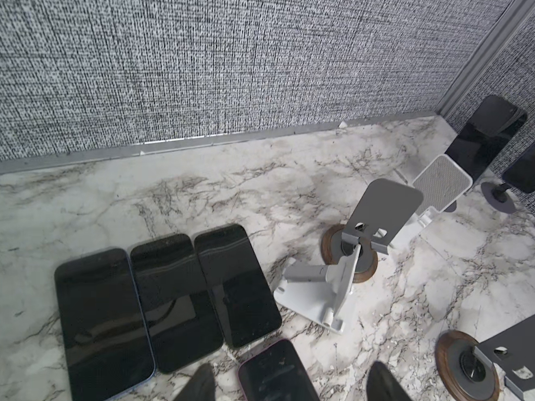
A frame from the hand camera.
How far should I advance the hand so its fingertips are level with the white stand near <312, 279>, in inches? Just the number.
7.9
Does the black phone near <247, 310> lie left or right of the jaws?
left
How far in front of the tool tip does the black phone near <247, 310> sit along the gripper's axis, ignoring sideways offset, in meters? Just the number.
0.193
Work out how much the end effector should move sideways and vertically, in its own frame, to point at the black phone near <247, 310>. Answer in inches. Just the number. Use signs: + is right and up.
-1.9, -6.0
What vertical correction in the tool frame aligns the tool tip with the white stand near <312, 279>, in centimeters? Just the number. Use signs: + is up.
-11.6
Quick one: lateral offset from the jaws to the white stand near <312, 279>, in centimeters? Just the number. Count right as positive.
3.0
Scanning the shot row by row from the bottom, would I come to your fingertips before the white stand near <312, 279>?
yes
